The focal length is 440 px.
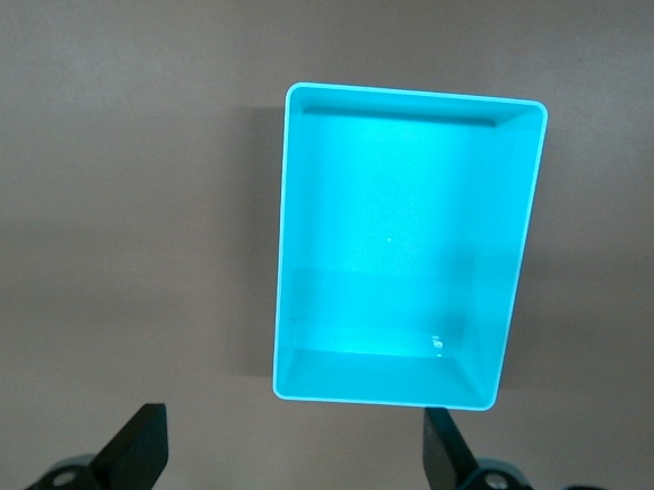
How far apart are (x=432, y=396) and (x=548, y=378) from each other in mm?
190

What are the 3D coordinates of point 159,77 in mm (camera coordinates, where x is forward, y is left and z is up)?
(480, 183, 183)

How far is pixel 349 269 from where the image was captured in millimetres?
525

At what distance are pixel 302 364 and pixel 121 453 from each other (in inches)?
15.99

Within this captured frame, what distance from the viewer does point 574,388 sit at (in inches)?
21.69

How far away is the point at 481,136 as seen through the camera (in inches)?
19.25

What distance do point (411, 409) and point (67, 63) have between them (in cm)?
57.4

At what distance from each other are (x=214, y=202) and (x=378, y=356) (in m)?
0.27

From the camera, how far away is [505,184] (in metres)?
0.45

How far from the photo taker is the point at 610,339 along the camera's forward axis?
0.54 metres

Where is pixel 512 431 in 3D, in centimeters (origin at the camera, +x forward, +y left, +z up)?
(56.4, -24.3, -24.6)

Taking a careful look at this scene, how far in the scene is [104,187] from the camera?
19.87 inches

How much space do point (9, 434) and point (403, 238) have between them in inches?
22.73

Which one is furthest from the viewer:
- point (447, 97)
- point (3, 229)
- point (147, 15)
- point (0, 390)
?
point (0, 390)

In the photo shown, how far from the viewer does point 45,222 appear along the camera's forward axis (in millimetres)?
513

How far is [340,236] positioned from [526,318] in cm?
25.2

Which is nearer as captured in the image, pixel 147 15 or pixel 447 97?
pixel 447 97

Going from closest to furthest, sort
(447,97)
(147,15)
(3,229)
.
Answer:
(447,97)
(147,15)
(3,229)

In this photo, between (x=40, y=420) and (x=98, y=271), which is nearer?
(x=98, y=271)

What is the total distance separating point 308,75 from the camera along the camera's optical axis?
1.570 ft

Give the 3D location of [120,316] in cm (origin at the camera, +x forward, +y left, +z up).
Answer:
(53.6, 25.5, -8.9)

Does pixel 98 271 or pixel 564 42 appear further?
pixel 98 271

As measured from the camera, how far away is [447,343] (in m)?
0.54
